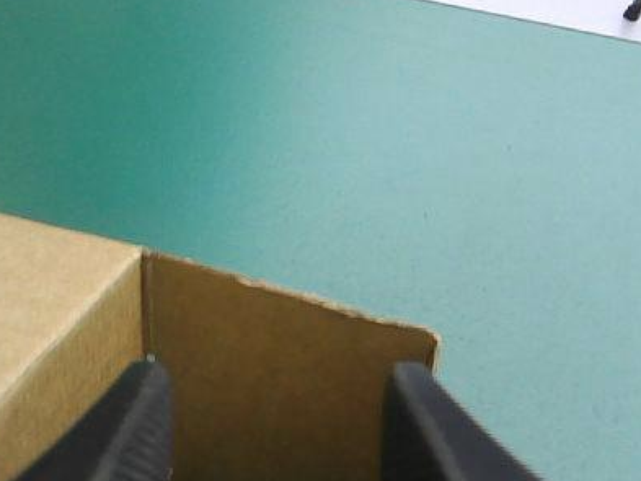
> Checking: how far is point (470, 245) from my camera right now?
52.0 cm
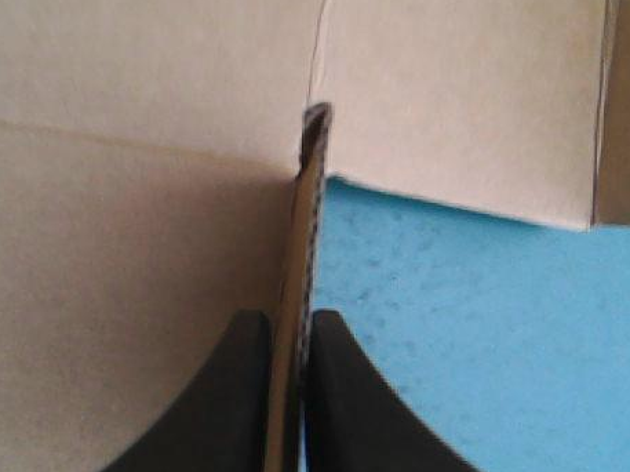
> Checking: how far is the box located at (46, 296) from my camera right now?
19.6 cm
